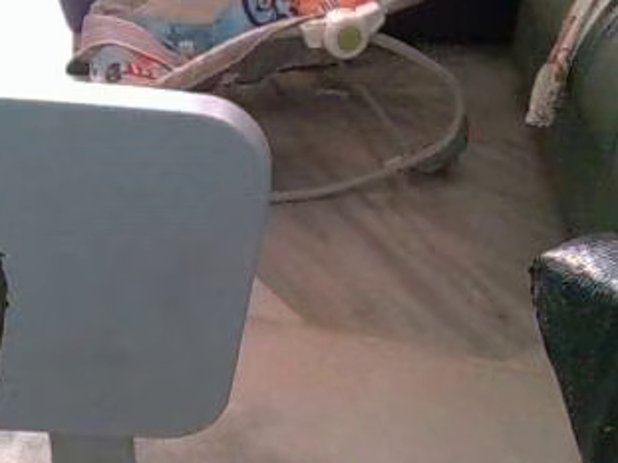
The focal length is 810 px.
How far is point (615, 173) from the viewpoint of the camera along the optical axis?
3.232 ft

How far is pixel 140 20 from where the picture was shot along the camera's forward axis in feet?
4.54

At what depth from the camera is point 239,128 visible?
1.116 ft

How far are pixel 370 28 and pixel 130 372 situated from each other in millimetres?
893

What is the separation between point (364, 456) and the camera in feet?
3.21

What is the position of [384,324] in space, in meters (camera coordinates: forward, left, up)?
(1.135, -0.101, -0.129)

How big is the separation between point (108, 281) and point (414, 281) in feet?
2.85

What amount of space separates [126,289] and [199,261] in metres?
0.04

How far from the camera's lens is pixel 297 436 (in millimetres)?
988

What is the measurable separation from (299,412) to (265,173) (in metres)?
0.71

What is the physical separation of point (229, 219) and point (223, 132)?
1.63 inches

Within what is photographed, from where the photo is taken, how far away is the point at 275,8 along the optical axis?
1424 millimetres

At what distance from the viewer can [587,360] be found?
94 mm

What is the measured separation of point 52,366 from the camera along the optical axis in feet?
1.31

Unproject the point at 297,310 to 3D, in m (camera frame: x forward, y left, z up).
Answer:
(1.141, 0.019, -0.112)

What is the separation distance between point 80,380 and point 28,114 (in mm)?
146

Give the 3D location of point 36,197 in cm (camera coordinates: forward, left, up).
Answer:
(35.0, 12.2, 1.5)

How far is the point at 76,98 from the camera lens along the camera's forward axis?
337mm
